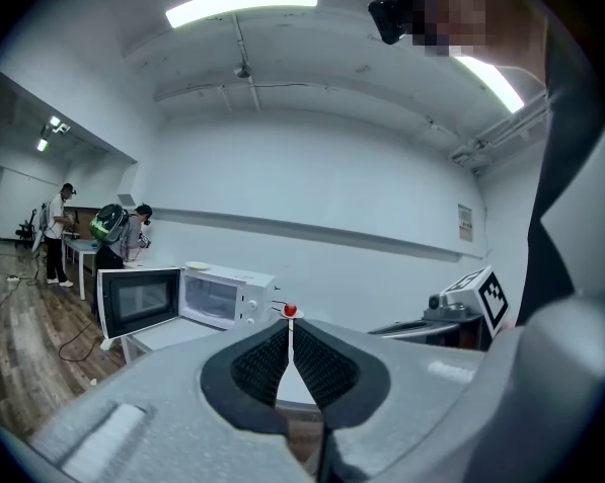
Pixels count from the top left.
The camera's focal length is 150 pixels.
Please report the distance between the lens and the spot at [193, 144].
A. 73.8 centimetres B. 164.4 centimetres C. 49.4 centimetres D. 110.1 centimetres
B
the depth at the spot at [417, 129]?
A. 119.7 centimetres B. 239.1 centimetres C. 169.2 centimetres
C
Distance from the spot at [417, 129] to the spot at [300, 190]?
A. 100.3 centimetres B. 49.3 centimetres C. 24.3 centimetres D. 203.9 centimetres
D
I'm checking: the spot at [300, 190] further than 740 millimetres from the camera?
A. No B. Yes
B
